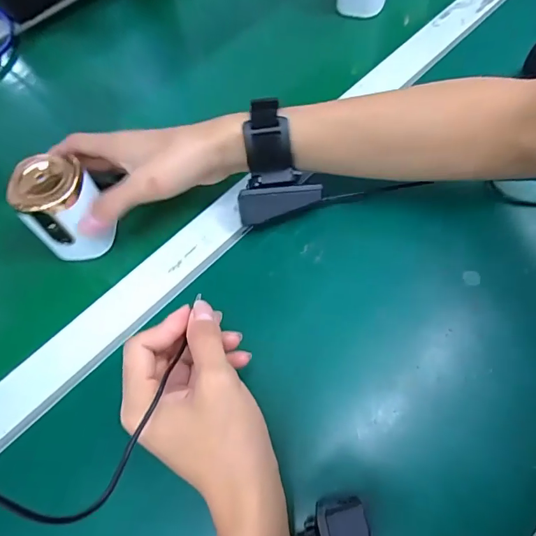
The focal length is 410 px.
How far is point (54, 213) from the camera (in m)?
0.315
